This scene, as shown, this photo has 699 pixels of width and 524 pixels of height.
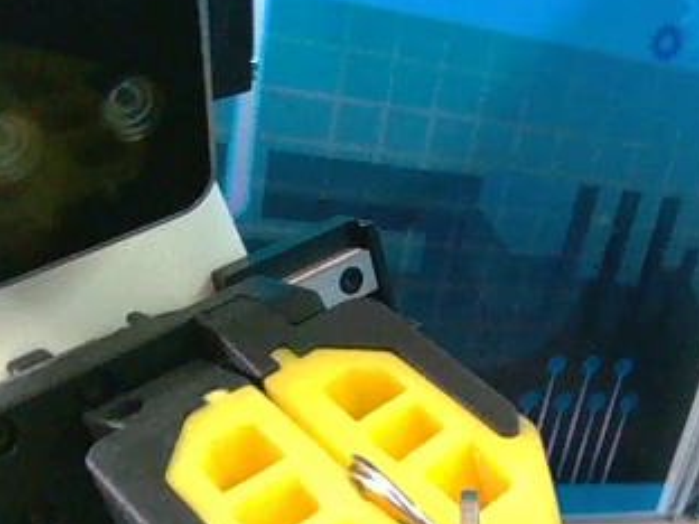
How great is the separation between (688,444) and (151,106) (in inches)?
33.46

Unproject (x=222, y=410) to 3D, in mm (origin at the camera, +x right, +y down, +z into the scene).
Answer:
(-18, 22, 130)

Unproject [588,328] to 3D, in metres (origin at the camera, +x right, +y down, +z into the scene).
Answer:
(0.222, 0.061, 0.798)

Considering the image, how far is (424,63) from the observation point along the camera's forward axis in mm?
677

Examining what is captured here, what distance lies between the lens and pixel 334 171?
2.270ft

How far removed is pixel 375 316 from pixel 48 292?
52 mm

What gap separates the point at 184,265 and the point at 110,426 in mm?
39

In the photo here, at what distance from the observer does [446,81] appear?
68.6cm

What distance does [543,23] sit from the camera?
2.256 ft

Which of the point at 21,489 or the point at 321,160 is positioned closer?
the point at 21,489

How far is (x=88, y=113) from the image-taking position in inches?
4.97

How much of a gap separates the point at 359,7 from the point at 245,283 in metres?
0.528

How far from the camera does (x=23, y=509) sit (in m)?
0.136

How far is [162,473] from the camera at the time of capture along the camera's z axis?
12.1 cm

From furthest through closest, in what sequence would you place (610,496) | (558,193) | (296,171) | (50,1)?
(610,496) → (558,193) → (296,171) → (50,1)

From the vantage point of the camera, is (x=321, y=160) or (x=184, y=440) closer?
(x=184, y=440)

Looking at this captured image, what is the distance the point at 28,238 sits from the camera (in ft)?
0.432

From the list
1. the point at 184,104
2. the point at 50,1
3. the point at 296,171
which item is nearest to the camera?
the point at 50,1

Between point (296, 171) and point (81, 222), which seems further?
point (296, 171)

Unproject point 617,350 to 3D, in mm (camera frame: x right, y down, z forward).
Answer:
(256, 84, 815)

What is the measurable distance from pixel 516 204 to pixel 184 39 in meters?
0.630

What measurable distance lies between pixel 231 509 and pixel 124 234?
1.94 inches

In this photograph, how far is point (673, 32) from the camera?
714 millimetres
